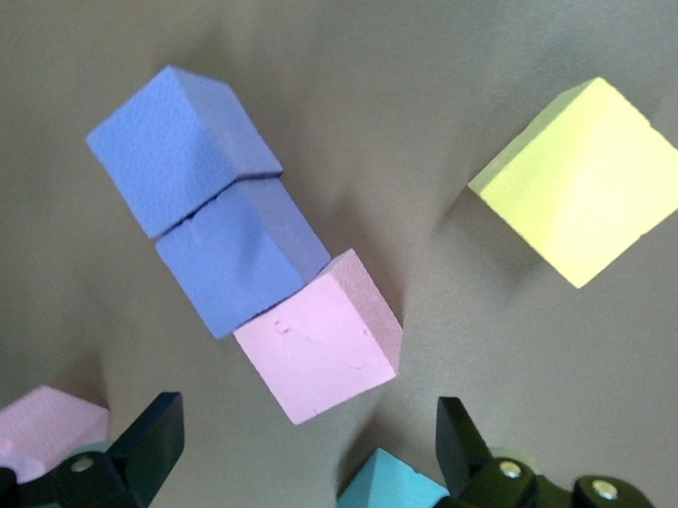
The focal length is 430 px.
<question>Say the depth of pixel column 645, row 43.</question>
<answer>Approximately 207 mm.</answer>
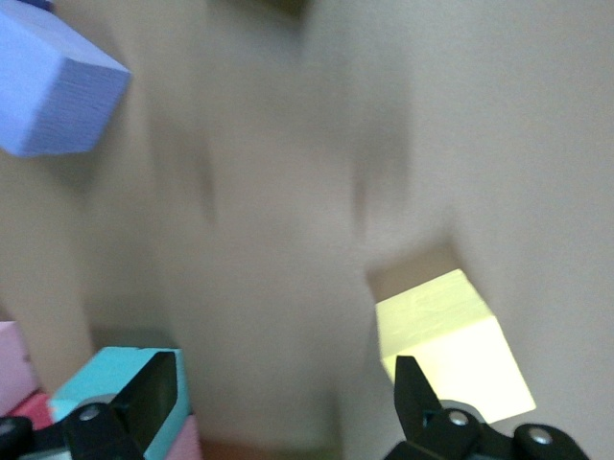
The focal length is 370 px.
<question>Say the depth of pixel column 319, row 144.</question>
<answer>Approximately 228 mm.</answer>
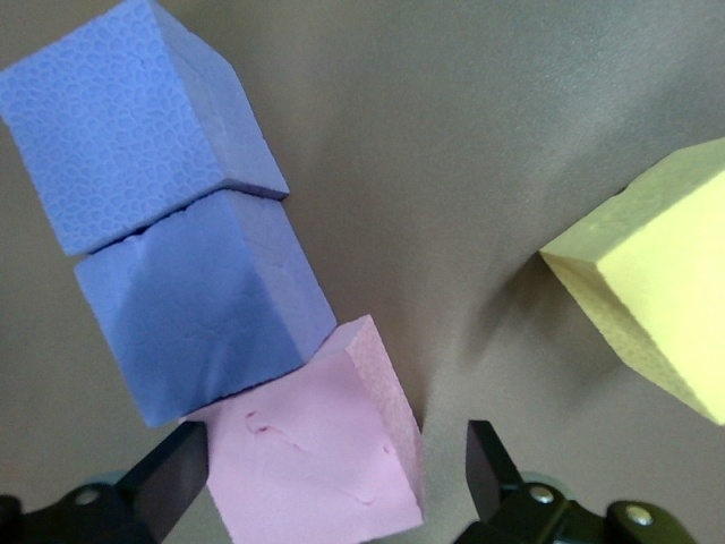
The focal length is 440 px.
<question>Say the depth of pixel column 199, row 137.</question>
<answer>Approximately 129 mm.</answer>
